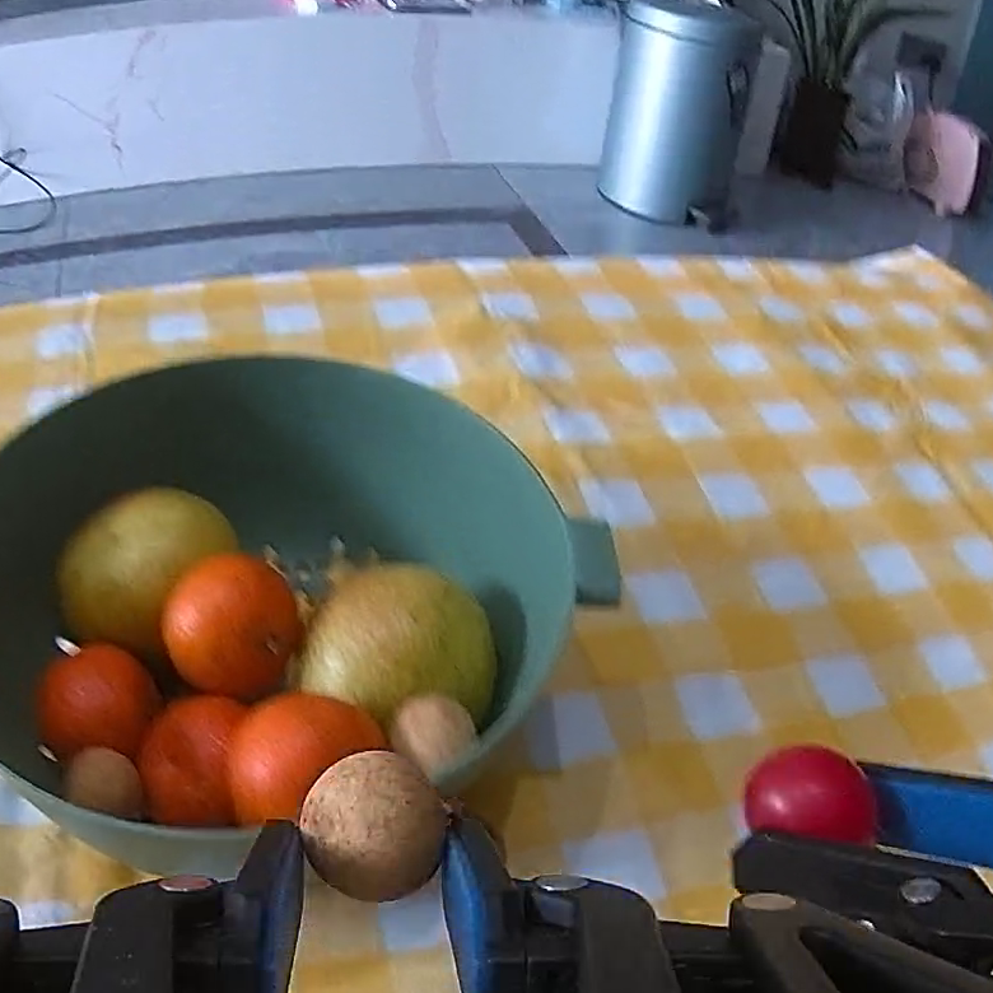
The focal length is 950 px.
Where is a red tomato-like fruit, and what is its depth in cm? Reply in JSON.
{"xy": [812, 800], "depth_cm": 18.6}
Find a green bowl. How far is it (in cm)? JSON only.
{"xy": [311, 455], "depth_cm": 35.5}
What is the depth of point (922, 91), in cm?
182.9
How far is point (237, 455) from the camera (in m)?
0.353
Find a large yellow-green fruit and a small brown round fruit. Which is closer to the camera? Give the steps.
Large yellow-green fruit: pixel (126, 558), depth ≈ 29.9 cm
Small brown round fruit: pixel (374, 823), depth ≈ 14.5 cm
Compare the depths: 14.5 < 29.9
Closer: small brown round fruit
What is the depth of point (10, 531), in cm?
30.1
